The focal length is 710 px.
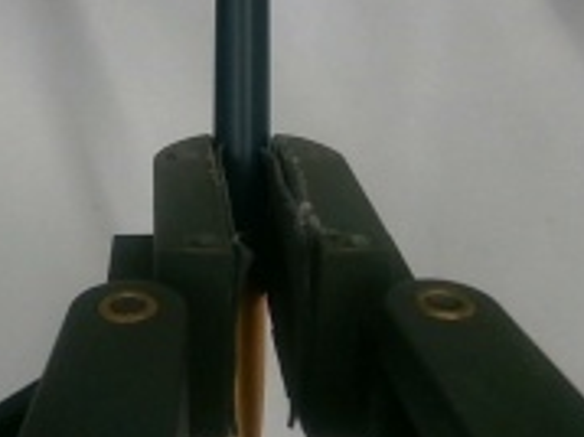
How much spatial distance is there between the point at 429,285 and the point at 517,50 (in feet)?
0.512

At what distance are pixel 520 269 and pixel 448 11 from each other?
0.258 ft

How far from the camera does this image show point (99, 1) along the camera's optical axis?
200mm

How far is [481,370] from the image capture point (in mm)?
68

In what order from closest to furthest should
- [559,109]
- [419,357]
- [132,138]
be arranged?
[419,357] → [132,138] → [559,109]

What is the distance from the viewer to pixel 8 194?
17.9cm

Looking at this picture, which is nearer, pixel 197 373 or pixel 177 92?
pixel 197 373

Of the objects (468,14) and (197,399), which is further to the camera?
(468,14)

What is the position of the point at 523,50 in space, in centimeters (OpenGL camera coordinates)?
(6.6, 4.9, -21.8)

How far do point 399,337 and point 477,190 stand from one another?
0.136 meters

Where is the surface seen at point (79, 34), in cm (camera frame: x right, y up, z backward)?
(-6.0, 5.3, -19.6)

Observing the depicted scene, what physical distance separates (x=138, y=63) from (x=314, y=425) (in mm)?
138

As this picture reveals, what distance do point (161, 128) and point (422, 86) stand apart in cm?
7.5

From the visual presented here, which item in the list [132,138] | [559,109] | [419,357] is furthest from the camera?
[559,109]

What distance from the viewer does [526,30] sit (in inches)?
8.66

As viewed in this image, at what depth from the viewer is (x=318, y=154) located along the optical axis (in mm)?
106

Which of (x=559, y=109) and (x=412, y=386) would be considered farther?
(x=559, y=109)

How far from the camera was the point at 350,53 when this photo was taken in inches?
8.20

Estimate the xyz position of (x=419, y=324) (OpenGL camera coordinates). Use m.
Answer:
(0.013, -0.011, -0.074)

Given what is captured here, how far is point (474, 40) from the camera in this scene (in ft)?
0.709

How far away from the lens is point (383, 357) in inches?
3.02

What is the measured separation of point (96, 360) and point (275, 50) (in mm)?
153

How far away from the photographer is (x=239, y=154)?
0.108 metres
